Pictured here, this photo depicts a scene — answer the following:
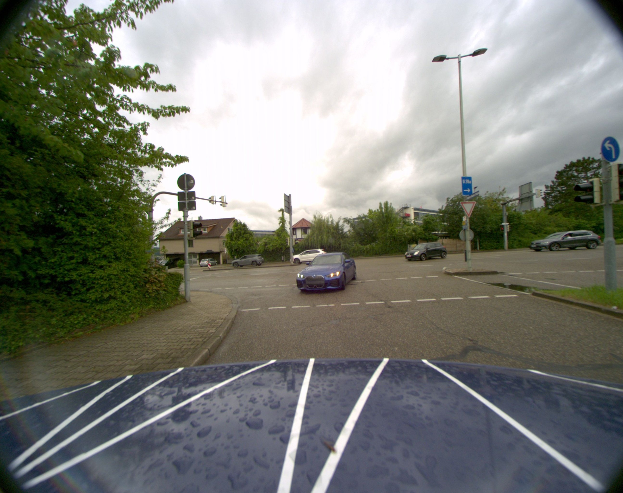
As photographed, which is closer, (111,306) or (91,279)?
(91,279)

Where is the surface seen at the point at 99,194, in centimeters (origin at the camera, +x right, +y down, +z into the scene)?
(-459, -117, 471)

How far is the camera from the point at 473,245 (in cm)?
3064

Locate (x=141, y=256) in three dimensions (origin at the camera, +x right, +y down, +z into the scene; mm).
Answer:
(-4274, 184, 5458)

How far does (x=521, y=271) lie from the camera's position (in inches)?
441

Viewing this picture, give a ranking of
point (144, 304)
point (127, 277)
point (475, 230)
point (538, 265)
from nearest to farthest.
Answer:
point (127, 277) → point (144, 304) → point (538, 265) → point (475, 230)

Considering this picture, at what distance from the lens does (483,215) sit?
29191 millimetres

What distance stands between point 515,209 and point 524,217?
1650 mm

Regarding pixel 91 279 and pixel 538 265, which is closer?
pixel 91 279

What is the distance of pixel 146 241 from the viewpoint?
5623mm

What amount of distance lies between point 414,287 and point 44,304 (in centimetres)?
1000

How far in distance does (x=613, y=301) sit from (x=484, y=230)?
2975cm

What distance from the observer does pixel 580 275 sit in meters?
9.72

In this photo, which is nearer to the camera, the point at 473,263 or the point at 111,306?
the point at 111,306

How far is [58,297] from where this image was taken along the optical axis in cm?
410

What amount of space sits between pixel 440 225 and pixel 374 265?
18.5 metres

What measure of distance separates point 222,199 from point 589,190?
1828cm

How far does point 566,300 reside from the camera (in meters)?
5.34

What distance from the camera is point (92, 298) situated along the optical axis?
4.24 m

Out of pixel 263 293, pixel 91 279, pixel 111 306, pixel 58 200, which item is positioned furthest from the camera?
pixel 263 293

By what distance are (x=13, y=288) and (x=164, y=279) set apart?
3.06 metres

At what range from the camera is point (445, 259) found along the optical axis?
20.2m

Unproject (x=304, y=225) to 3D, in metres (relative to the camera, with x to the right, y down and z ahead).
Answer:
(-1.63, -4.54, 41.93)
